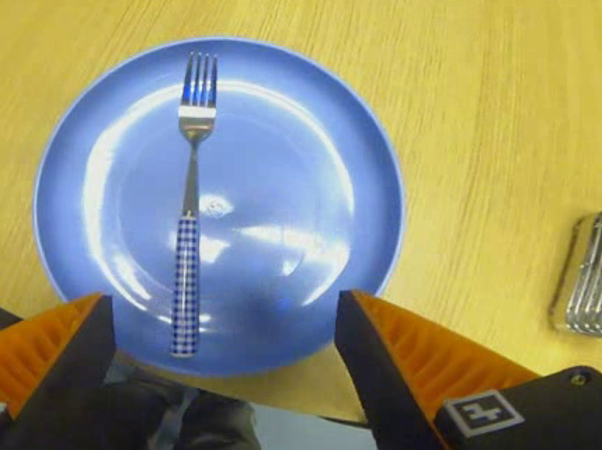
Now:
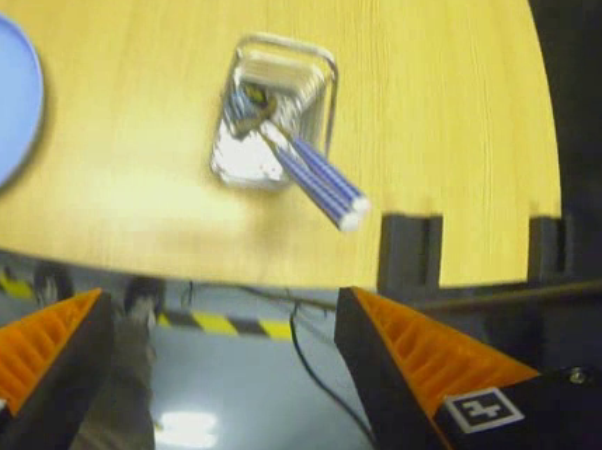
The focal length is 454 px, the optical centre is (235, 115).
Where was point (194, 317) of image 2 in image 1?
hidden
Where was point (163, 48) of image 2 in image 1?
[520, 150]
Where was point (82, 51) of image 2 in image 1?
[422, 134]
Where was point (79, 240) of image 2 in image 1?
hidden
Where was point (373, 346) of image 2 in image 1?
on the gripper
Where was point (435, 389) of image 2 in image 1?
on the gripper
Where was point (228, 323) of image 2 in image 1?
hidden
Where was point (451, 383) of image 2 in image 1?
on the gripper
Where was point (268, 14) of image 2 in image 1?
out of view
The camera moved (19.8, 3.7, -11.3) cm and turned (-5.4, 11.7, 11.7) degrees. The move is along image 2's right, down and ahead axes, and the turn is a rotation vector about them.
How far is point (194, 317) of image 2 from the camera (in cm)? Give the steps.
Match in image 1: hidden, so can't triangulate
Depth by eye ~ 89.4 cm
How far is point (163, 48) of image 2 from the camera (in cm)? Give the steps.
Match in image 1: (520, 150)
Lens distortion: too large to triangulate
Depth by eye ~ 40.2 cm
